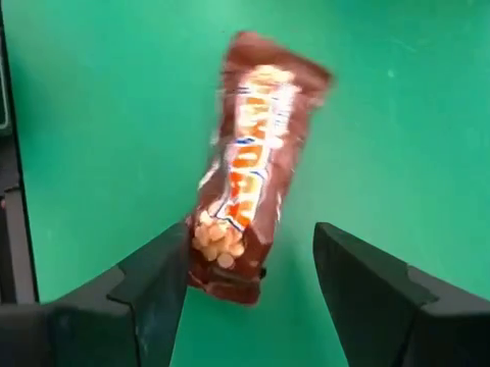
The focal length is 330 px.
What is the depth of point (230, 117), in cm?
11.5
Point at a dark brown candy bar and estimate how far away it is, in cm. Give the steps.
Location: (276, 85)
Endpoints: (205, 289), (284, 49)
Span in the image = sqrt((284 - 205)**2 + (289 - 49)**2) = 253 px
Actual span ~ 9.0 cm
Distance = focal length * actual span / span in the image = 330 * 9.0 / 253 = 11.7 cm
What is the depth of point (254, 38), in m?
0.123
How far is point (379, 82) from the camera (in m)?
0.147
